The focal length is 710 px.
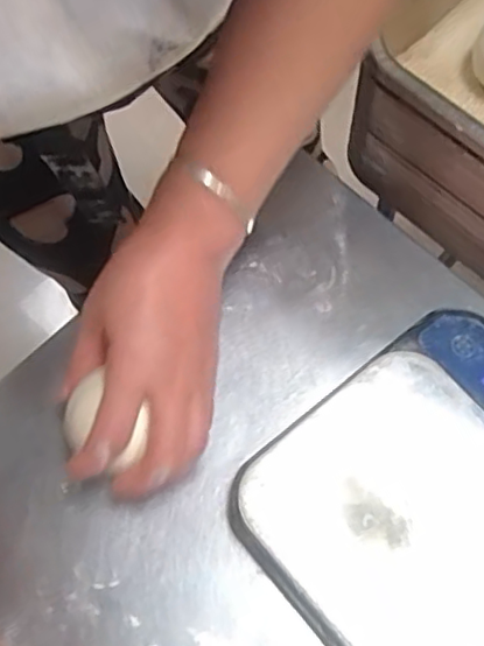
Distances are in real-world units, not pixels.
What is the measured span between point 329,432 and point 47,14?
25.9 cm

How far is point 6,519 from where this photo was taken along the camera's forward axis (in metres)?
0.43

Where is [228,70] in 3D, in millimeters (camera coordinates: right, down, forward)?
(-6, -124, 369)

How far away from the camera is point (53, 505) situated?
430 mm

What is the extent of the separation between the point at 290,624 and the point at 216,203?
0.24 meters

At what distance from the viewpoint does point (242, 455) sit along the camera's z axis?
441 mm

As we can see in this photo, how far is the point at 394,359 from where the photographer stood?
1.402 ft

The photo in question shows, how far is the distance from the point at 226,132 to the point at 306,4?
0.07 m

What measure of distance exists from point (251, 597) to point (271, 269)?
21.3cm

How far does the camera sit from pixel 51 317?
4.174ft

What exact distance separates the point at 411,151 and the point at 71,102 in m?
0.28

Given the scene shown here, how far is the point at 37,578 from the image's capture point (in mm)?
413

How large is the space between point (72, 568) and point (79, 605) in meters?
0.02

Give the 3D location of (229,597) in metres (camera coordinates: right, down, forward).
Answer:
(-0.007, 0.163, 0.409)

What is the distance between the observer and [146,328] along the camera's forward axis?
0.37 m

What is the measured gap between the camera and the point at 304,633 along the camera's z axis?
39.4 centimetres

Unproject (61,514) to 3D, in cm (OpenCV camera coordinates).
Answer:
(-10.8, 11.7, 42.7)

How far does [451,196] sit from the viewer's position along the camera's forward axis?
47.5cm
